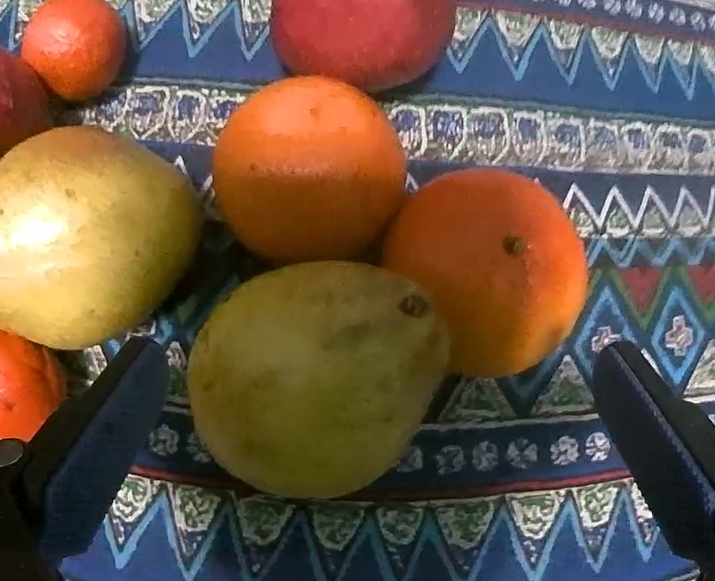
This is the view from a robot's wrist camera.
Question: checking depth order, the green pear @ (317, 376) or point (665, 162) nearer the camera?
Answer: the green pear @ (317, 376)

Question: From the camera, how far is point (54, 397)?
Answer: approximately 14.6 centimeters

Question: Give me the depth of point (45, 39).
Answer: approximately 15.3 centimeters

